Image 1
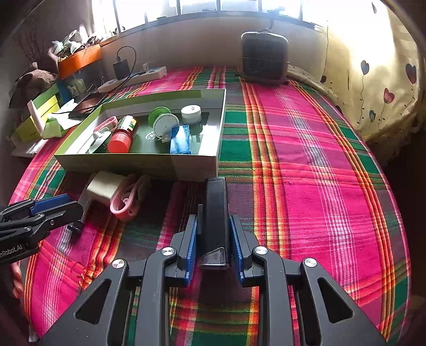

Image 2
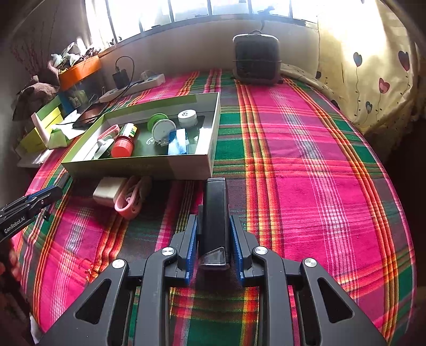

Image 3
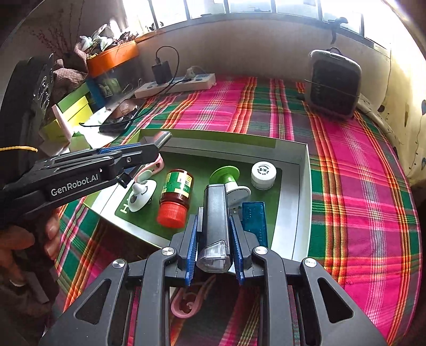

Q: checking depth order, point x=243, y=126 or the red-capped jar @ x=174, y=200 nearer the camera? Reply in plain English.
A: The red-capped jar @ x=174, y=200 is closer.
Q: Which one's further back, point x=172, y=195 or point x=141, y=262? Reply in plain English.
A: I'd go with point x=172, y=195.
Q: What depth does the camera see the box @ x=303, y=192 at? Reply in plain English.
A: That's 14.9 cm.
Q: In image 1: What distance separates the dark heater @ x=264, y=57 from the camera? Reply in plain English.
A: I'd estimate 28.2 cm.
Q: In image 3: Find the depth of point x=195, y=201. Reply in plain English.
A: Approximately 18.1 cm.
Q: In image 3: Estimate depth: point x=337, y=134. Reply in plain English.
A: Point x=337, y=134 sits about 22.2 cm away.
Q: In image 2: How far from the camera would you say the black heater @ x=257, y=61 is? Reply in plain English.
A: About 30.1 cm.
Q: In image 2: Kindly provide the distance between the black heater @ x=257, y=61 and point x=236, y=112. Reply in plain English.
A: My estimate is 18.0 cm.
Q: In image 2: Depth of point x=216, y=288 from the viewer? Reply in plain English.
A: About 10.1 cm.
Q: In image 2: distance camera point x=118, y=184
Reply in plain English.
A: Looks like 15.3 cm.
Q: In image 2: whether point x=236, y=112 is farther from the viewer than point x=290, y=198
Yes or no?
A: Yes
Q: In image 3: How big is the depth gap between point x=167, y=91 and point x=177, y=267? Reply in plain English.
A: Point x=167, y=91 is farther by 34.2 cm.
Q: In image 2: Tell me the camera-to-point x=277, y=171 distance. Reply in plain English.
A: Roughly 16.4 cm from the viewpoint.
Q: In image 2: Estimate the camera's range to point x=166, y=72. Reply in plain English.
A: 52.6 cm from the camera.
